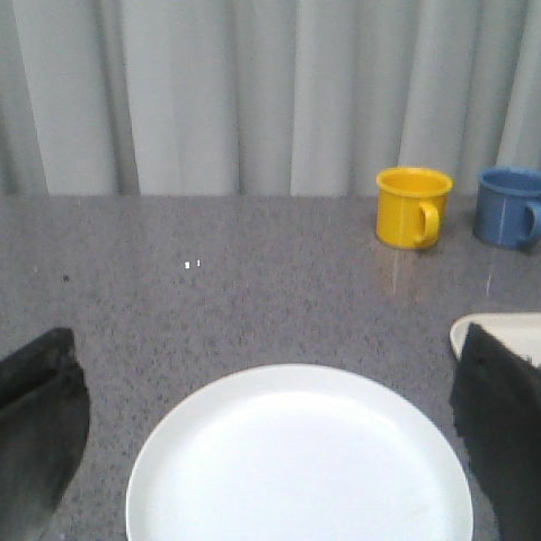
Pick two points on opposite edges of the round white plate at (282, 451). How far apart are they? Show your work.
Real size ≈ 18.6 cm
Opposite edges: (140, 453), (453, 453)
Size in the image = 453 - 140 = 313 px
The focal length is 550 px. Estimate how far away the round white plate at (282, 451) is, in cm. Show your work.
Distance = focal length × real size / size in the image = 550 × 18.6 / 313 = 32.7 cm
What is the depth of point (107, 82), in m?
0.675
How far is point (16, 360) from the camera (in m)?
0.080
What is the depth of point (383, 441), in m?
0.359
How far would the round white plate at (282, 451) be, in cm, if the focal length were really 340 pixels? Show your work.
Distance = focal length × real size / size in the image = 340 × 18.6 / 313 = 20.2 cm
